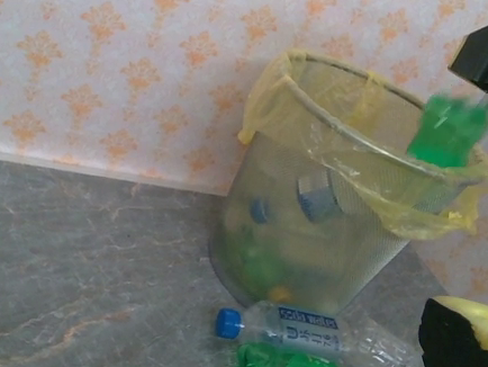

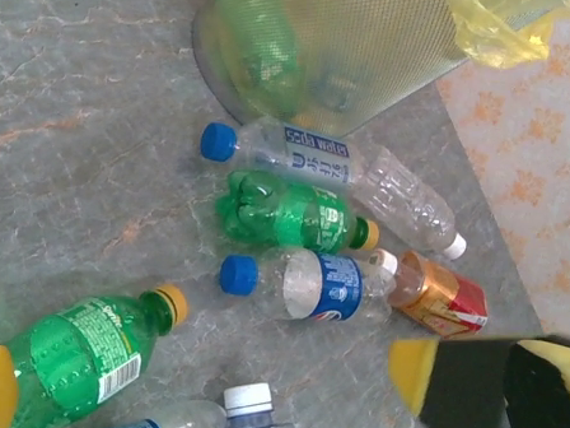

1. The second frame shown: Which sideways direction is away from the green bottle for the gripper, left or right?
right
